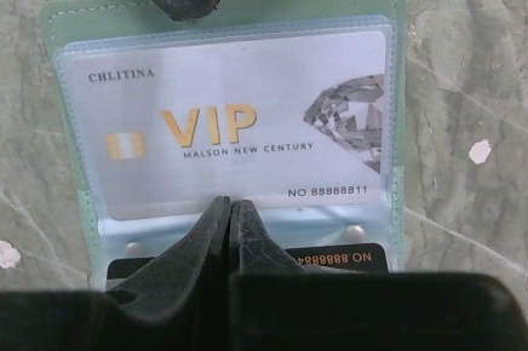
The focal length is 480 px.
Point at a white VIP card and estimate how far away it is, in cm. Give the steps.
Location: (273, 119)
Endpoints: (76, 133), (388, 110)
Size in pixels = √((388 − 76)² + (133 − 110)²) = 313 px
Real size ≈ 9.2 cm
Distance from the camera = focal length × real size ÷ size in pixels = 480 × 9.2 ÷ 313 = 14.1 cm
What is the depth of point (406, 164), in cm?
15.1
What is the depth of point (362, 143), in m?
0.14
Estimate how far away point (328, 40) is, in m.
0.13
